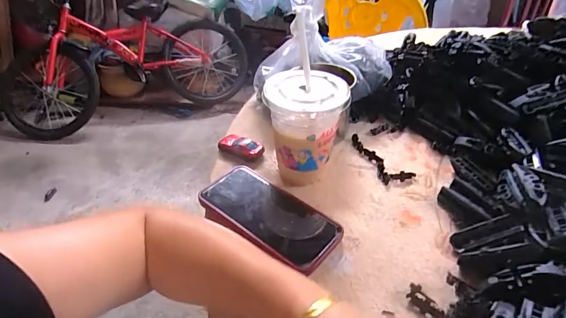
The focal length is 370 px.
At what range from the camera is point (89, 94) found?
5.957ft

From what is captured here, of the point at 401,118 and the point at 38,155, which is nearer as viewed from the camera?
the point at 401,118

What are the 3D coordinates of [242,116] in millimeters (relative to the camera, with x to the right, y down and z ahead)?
(-65, -68, 588)

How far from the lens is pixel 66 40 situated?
174.2 cm

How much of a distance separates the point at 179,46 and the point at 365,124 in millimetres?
1538

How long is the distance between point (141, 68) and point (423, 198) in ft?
5.664

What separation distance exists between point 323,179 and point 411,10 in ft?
4.084

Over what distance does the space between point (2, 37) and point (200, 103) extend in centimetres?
95.6

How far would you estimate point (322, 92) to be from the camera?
403 mm

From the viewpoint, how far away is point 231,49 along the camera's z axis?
2.012 m

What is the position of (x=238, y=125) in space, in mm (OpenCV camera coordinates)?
(-70, -53, 572)

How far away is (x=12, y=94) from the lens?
5.694 feet

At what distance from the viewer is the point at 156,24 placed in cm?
189.2

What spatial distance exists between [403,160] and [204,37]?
1.723 m

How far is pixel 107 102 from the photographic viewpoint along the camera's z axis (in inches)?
75.87

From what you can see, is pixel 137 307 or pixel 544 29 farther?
pixel 137 307

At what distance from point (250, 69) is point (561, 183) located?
6.428 ft

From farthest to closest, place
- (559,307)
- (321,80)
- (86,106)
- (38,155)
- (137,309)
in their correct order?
(86,106), (38,155), (137,309), (321,80), (559,307)

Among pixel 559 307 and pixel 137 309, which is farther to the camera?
pixel 137 309

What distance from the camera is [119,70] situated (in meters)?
1.843

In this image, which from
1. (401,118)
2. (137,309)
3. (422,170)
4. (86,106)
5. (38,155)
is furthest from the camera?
(86,106)

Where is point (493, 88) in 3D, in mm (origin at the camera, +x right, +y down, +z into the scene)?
(296, -98, 515)

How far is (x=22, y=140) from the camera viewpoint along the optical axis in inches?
66.11
